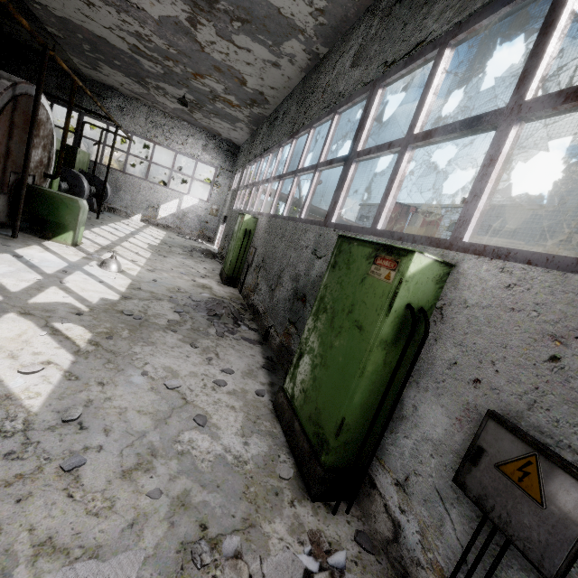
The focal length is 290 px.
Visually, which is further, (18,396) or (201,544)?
(18,396)

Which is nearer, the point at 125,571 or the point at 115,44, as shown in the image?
the point at 125,571

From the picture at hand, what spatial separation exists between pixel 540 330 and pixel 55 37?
18950 millimetres

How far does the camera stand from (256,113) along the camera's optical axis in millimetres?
12938

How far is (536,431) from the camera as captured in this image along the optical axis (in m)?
1.74

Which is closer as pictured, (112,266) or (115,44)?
(112,266)

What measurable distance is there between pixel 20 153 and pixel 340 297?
9.20 metres

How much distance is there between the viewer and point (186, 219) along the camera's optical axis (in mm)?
19969

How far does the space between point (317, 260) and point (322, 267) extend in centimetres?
29

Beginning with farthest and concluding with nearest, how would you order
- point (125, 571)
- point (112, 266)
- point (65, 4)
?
point (65, 4)
point (112, 266)
point (125, 571)

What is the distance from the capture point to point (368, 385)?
2.58 meters

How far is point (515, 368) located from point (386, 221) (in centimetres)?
231

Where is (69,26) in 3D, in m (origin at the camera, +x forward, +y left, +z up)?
(10.79, 8.18, 9.79)

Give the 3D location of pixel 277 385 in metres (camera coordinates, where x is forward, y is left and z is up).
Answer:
(4.58, 0.18, -1.52)

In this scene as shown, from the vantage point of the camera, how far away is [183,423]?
3137 millimetres

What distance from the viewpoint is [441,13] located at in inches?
139

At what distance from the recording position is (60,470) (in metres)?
2.23

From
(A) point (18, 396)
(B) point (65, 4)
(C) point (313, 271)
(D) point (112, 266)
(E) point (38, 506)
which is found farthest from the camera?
(B) point (65, 4)

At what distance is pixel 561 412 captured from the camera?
1.66 meters

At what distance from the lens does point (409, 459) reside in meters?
2.46

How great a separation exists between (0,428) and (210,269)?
31.0ft

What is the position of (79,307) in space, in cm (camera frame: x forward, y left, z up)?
(487, 354, -31)

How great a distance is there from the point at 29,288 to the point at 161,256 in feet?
19.7
